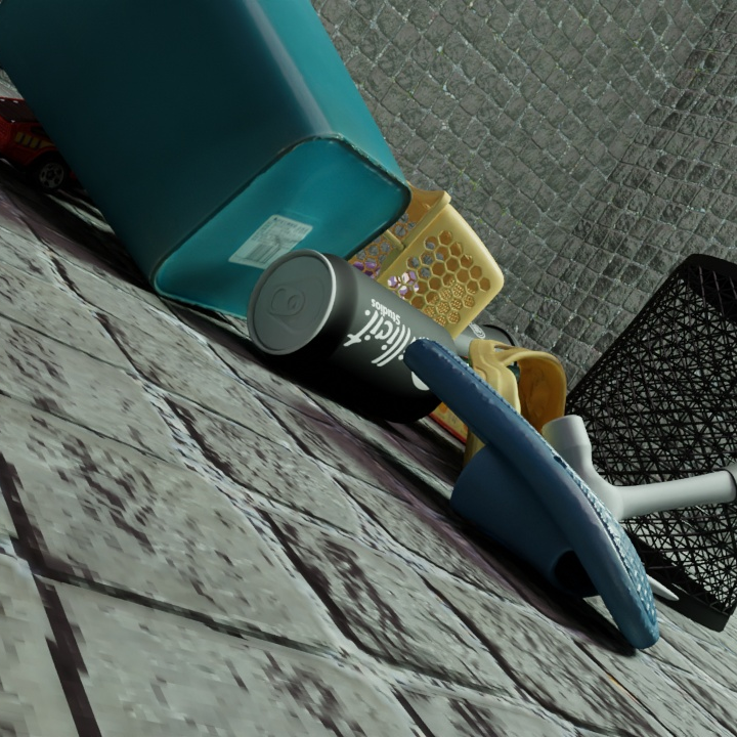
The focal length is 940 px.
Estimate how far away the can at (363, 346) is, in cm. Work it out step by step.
Endpoints: (249, 297), (441, 402)
Real span ≈ 14.7 cm
Span in pixels = sqrt((441 - 249)^2 + (402 - 297)^2) = 219 px
Distance = focal length * real span / span in pixels = 940 * 14.7 / 219 = 63.1 cm
